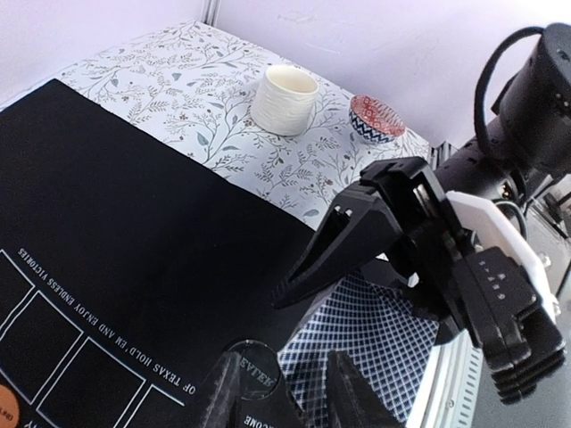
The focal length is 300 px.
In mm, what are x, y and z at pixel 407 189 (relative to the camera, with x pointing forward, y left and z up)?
(139, -60, 10)

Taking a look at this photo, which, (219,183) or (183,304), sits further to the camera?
(219,183)

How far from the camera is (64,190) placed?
31.2 cm

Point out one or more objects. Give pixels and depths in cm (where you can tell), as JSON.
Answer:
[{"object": "cream cup", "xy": [284, 99], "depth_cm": 43.7}, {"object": "patterned dish", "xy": [376, 119]}, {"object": "clear disc", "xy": [254, 376]}]

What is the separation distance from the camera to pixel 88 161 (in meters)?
0.347

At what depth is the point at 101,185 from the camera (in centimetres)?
33.4

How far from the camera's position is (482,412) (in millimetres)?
289

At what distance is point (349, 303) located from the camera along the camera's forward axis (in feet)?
0.449

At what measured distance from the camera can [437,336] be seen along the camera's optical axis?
139 mm

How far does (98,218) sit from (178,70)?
14.12 inches

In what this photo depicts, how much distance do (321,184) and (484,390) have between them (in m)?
0.397

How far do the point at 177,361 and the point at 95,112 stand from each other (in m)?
0.387

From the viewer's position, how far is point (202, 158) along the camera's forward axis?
41.2 cm

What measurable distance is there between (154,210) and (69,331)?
17.0 centimetres

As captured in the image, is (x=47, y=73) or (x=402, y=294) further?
(x=47, y=73)

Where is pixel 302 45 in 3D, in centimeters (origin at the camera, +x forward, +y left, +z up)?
(71.1, -5.2, 42.9)

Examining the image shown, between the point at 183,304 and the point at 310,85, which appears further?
the point at 310,85

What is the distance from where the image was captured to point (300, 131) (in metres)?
0.496
